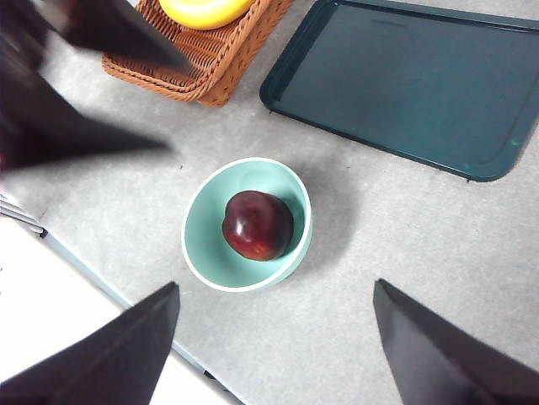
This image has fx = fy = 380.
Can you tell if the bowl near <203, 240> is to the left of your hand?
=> Yes
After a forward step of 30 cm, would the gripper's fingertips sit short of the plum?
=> No
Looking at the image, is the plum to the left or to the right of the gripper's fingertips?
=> left
